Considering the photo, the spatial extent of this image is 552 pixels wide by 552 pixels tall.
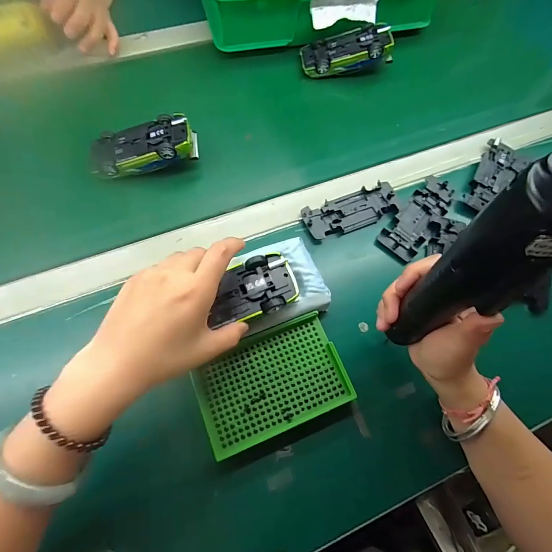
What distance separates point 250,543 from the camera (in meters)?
0.283

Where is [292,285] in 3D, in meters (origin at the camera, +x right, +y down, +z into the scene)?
(0.016, 0.009, 0.309)

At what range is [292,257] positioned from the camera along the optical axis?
350 millimetres

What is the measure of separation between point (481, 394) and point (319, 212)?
9.65 inches

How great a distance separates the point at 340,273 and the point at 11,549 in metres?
0.354

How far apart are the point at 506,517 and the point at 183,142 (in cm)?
49.3

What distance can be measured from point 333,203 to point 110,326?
28.7 centimetres

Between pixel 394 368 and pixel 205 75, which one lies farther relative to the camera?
pixel 205 75

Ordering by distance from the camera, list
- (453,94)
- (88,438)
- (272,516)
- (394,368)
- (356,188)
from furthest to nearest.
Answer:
(453,94) → (356,188) → (394,368) → (272,516) → (88,438)

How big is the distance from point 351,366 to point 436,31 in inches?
27.62

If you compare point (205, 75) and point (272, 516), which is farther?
point (205, 75)

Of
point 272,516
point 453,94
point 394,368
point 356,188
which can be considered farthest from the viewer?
point 453,94

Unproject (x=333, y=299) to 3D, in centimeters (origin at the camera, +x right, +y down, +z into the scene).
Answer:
(6.5, 2.7, 37.4)

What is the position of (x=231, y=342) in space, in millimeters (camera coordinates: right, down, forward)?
(-37, 54, 270)

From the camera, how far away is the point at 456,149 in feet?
1.449

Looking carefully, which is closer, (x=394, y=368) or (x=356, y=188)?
(x=394, y=368)

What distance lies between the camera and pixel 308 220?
39.0cm

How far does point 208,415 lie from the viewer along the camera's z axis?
30.1cm

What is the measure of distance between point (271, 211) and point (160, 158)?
0.144m

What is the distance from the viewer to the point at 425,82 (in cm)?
51.6

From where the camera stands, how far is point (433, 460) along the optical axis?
1.024ft

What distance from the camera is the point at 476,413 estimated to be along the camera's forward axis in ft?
0.875

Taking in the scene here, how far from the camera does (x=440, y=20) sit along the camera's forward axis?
0.651 meters
